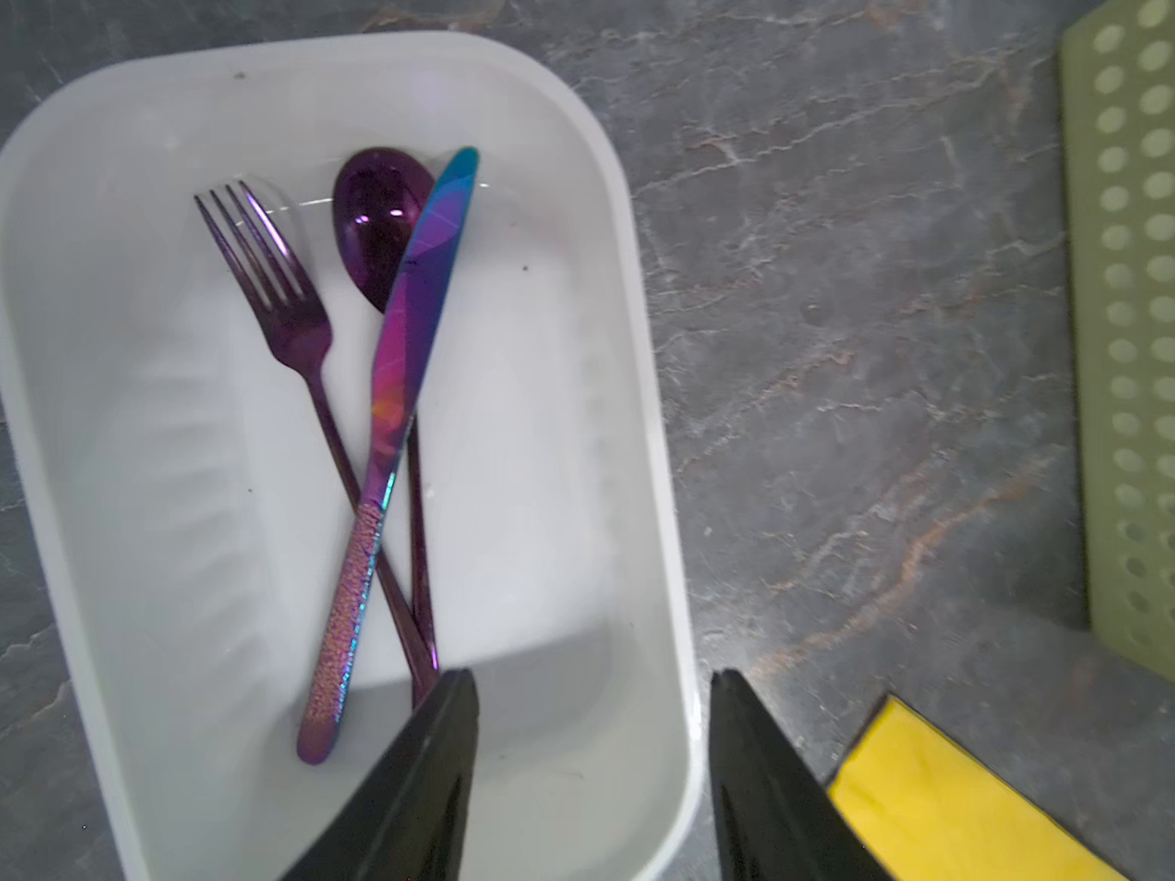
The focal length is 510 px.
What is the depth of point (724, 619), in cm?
22.5
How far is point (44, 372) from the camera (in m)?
0.15
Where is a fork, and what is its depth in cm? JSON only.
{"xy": [286, 303], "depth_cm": 18.6}
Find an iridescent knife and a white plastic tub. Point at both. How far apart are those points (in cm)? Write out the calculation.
Iridescent knife: at (416, 303), depth: about 17.9 cm
White plastic tub: at (190, 520), depth: about 18.6 cm
Offset across the image: about 11.3 cm
Depth offset = 18.6 - 17.9 = 0.7 cm
Straight-line distance = sqrt(offset across the image^2 + depth offset^2) = sqrt(11.3^2 + 0.7^2) = 11.3 cm
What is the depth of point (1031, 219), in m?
0.23
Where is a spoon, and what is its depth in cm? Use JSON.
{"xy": [386, 183], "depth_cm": 17.3}
